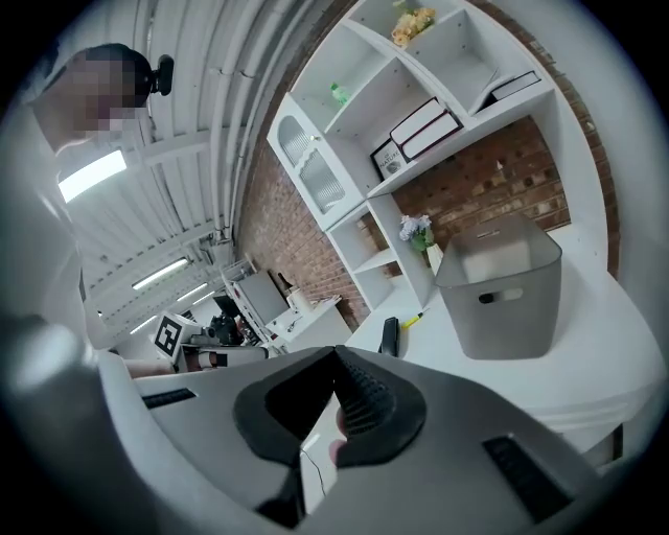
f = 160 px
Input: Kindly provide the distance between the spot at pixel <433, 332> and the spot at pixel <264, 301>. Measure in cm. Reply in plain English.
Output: Best guess: 242 centimeters.
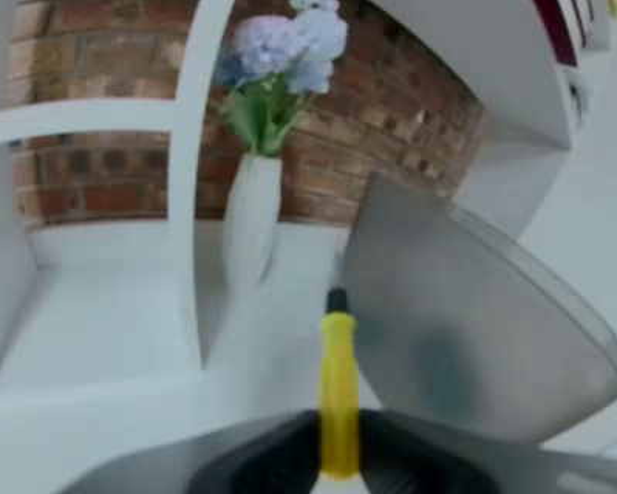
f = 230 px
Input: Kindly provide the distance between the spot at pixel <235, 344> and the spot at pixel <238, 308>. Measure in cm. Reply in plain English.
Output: Best guess: 7 centimeters.
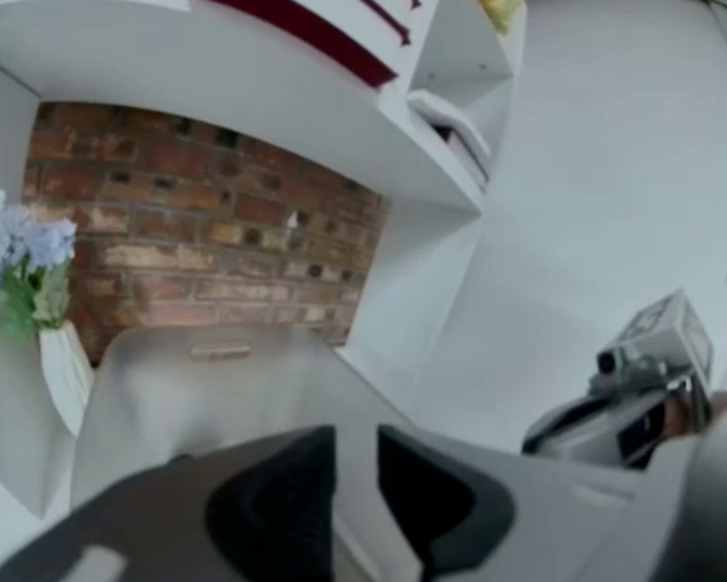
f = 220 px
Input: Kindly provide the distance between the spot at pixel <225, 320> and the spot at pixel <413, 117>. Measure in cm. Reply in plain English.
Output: Best guess: 50 centimeters.
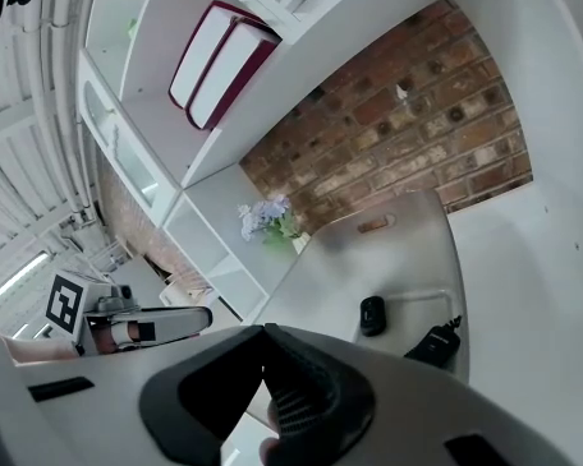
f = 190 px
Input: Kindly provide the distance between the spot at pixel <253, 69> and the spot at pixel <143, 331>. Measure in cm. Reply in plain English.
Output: Best guess: 34 centimeters.
